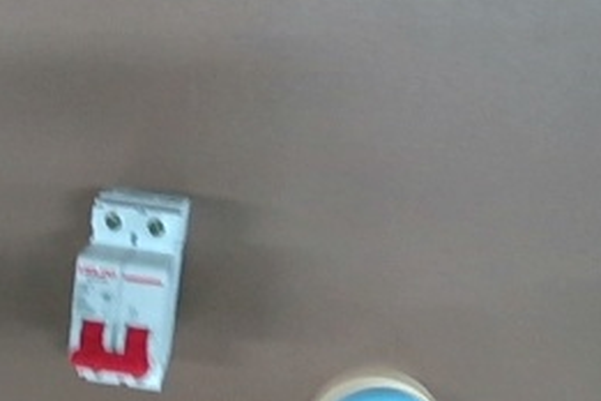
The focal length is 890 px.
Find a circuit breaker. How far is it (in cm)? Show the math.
Pixel: (125, 305)
Opposite edges: (74, 281), (177, 295)
Span in pixels = sqrt((177 - 74)^2 + (295 - 281)^2) = 104 px
Real span: about 4.1 cm
Distance from the camera = focal length * real span / span in pixels = 890 * 4.1 / 104 = 35.1 cm
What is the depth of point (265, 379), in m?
0.42
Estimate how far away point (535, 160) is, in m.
0.39
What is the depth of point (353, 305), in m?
0.41
